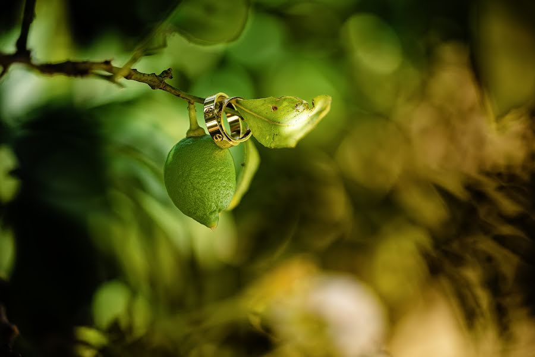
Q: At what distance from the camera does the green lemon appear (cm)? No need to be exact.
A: 26
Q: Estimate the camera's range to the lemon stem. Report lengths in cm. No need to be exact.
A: 28
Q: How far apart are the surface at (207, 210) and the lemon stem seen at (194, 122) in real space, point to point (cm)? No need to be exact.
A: 4
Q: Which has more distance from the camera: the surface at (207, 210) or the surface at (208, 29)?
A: surface at (208, 29)
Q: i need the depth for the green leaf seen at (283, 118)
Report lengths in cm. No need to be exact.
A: 26
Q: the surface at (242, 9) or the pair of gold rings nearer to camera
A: pair of gold rings
